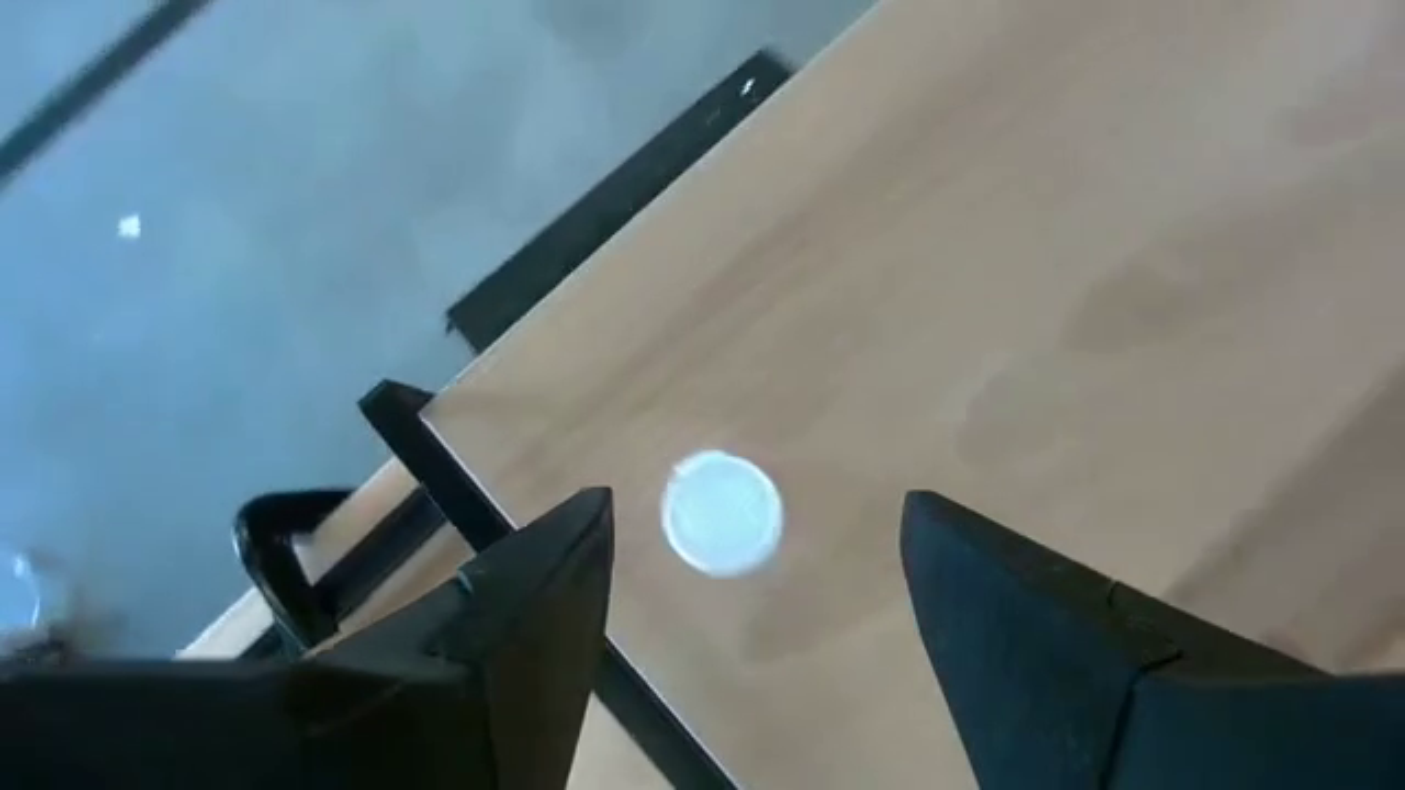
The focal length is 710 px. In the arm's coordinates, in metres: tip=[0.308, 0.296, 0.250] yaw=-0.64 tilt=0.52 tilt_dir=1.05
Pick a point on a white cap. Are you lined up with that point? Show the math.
White cap: at (725, 516)
Going straight down, the gripper lands at: (767, 521)
Offset right in the picture ≈ -0.013 m
Offset up in the picture ≈ 0.002 m
Picture right, in the arm's axes = (cos(yaw), sin(yaw)) = (cos(-0.64), sin(-0.64)) = (0.802, -0.597)
Picture up, in the arm's axes = (-sin(yaw), cos(yaw)) = (0.597, 0.802)
Move = offset right × picture right + offset up × picture up = -0.013 × (0.802, -0.597) + 0.002 × (0.597, 0.802) = (-0.009, 0.009) m
Target = tip + move = (0.308, 0.296) + (-0.009, 0.009) = (0.299, 0.305) m
Distance to move = √((-0.009)² + 0.009²) = 0.013 m
Lined up (within 0.02 m)? 0.013 < 0.02, so yes
